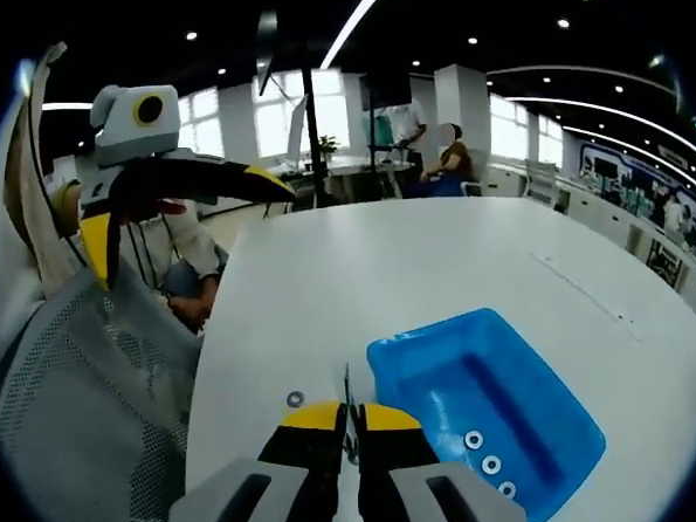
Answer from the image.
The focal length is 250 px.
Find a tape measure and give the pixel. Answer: No tape measure in view, so I can't say.
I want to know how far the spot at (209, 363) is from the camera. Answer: The depth is 215 mm.
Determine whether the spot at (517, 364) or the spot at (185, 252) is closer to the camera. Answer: The spot at (517, 364) is closer to the camera.
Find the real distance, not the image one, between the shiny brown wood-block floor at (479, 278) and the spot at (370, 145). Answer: I can't see the shiny brown wood-block floor here.
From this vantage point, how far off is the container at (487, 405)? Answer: Somewhere near 153 mm.
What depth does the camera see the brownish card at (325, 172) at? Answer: I don't see a brownish card.
